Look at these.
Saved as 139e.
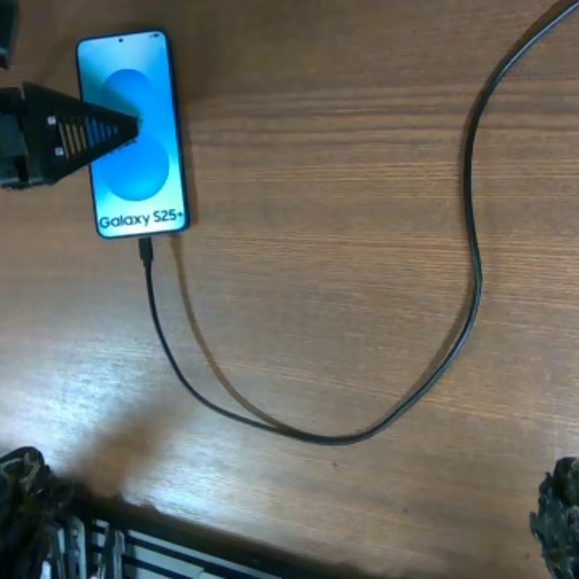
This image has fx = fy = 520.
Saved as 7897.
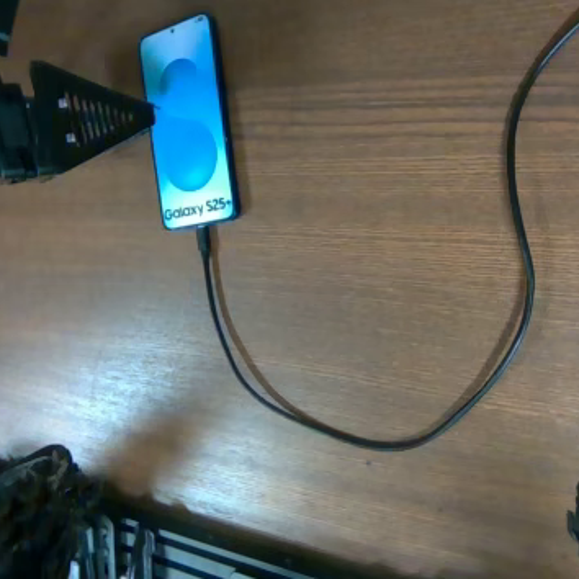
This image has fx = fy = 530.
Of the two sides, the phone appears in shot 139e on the left.
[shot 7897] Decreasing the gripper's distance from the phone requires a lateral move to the left.
